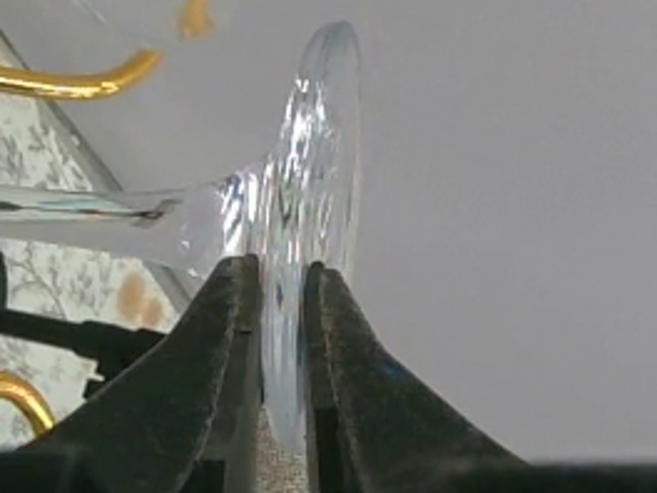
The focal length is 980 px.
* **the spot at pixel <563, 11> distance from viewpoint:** 47.0 cm
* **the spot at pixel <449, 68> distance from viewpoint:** 53.2 cm
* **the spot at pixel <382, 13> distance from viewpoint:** 51.1 cm
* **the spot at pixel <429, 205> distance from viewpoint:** 65.2 cm
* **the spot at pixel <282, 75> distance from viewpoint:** 58.3 cm
